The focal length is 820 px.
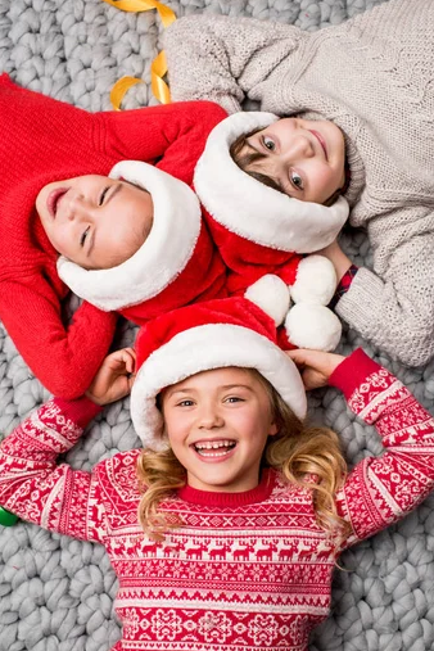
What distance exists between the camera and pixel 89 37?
1.39 metres

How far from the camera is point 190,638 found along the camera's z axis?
3.44 feet

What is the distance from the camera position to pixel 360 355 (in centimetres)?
117

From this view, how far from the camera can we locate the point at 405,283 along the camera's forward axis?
47.3 inches

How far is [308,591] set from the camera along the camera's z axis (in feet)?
3.59

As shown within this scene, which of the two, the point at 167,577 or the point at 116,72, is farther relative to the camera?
the point at 116,72

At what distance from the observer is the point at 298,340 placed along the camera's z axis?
119cm

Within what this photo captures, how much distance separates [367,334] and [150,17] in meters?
0.65

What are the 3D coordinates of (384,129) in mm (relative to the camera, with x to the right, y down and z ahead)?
(250, -293, 1236)

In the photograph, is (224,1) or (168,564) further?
(224,1)

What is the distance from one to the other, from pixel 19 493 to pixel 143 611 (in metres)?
0.24

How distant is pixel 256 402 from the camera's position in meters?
1.09

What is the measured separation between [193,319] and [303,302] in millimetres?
174

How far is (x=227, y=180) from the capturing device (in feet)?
3.73

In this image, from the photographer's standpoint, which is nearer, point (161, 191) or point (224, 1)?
point (161, 191)

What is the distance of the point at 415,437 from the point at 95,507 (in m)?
0.45

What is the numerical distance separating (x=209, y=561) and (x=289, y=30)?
2.74ft

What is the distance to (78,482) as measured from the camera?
1178mm

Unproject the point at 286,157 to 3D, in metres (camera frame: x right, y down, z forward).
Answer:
(0.10, -0.24, 1.19)

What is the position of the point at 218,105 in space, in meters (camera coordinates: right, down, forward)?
(0.00, -0.34, 1.29)

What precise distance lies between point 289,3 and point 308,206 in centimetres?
43
